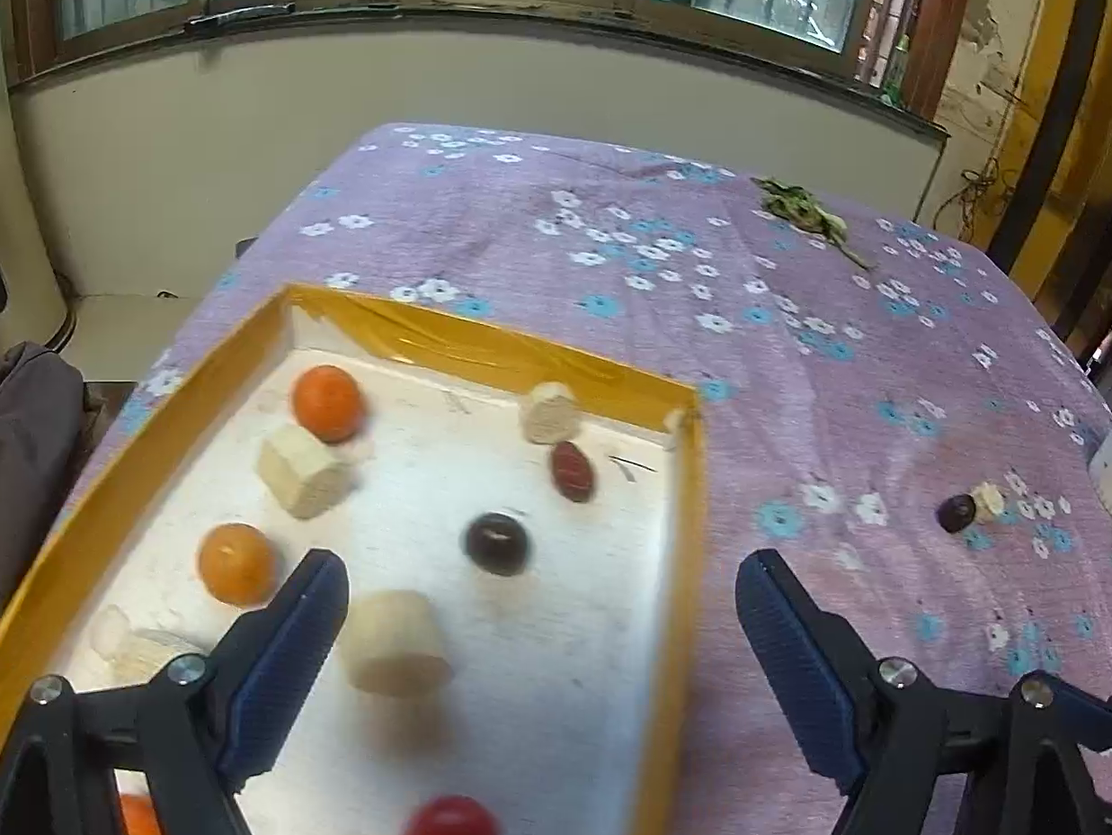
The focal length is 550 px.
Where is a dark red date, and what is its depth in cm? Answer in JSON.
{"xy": [570, 472], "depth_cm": 24.6}
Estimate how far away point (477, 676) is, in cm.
18.7
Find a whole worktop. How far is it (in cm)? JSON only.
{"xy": [863, 359], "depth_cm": 36.8}
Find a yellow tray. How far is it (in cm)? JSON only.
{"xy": [687, 504], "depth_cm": 22.3}
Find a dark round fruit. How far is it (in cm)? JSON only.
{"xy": [495, 544], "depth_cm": 21.0}
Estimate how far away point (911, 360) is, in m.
0.381
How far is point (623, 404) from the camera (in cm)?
27.4
